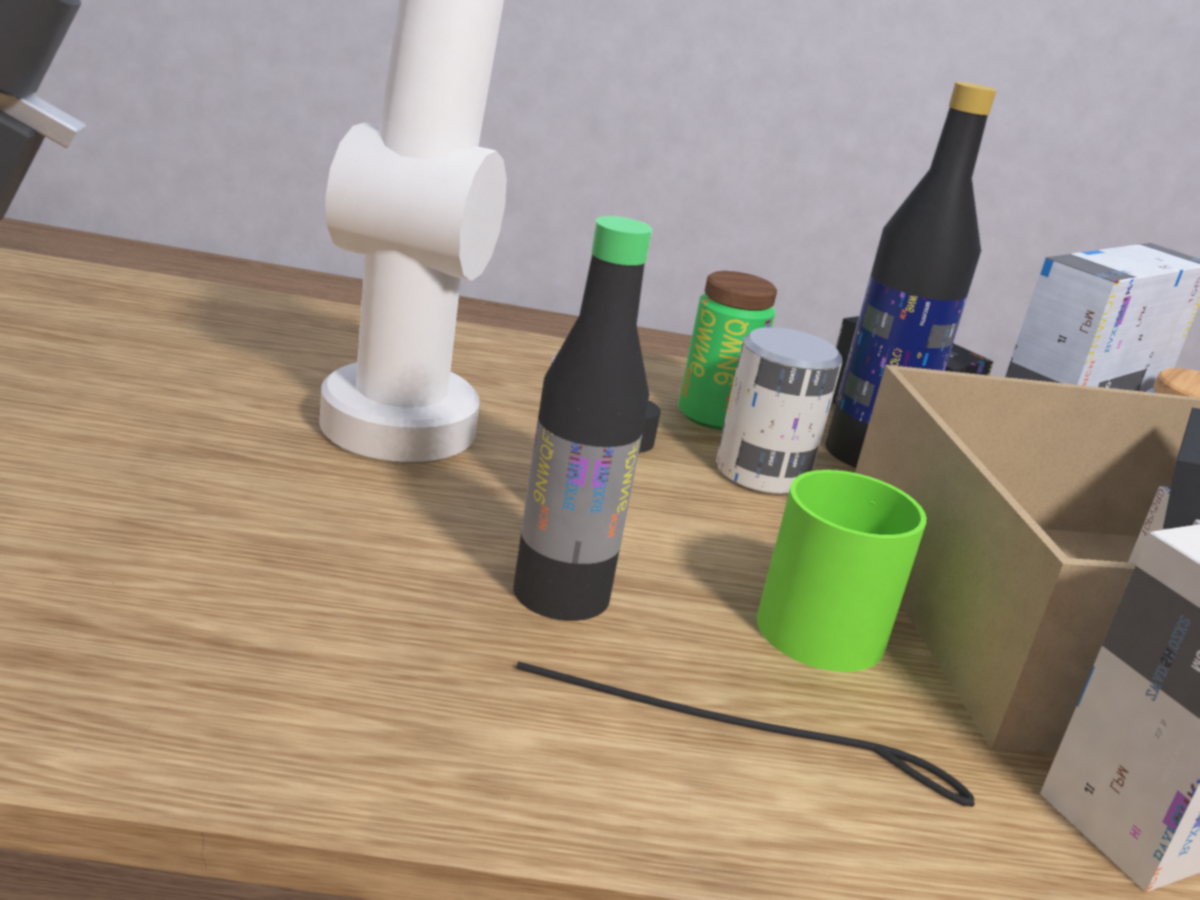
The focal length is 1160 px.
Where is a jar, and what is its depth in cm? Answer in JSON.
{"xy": [721, 342], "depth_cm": 92.8}
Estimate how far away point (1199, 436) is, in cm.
78.3
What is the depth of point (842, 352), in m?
1.044
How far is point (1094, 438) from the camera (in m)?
0.855
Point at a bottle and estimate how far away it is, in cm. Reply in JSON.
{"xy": [587, 438], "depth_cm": 62.9}
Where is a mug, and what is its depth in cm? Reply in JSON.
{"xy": [839, 569], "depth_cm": 65.0}
